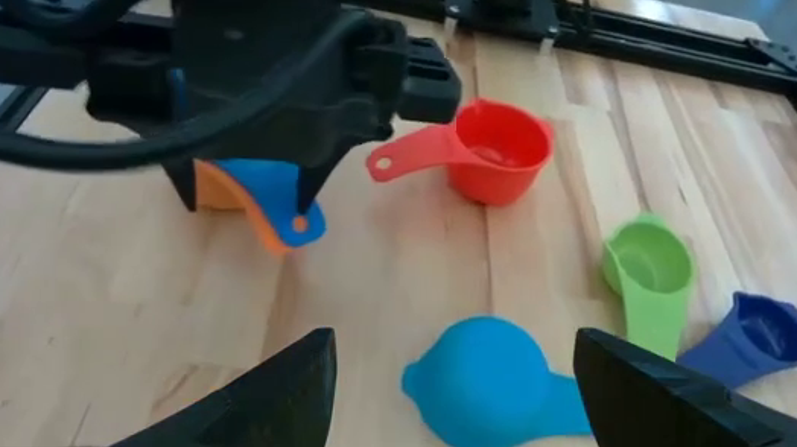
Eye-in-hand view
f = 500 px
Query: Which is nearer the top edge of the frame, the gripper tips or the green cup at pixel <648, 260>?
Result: the green cup at pixel <648, 260>
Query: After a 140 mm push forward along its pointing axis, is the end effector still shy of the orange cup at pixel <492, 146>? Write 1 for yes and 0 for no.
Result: 1
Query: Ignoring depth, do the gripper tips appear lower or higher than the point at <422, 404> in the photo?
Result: higher
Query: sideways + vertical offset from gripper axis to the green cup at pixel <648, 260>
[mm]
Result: 157 mm right and 68 mm down
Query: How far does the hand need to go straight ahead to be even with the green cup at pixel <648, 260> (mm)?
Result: 239 mm
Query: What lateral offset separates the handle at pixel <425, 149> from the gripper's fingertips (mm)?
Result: 5 mm left
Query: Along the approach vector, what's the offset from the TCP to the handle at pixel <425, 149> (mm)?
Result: 250 mm
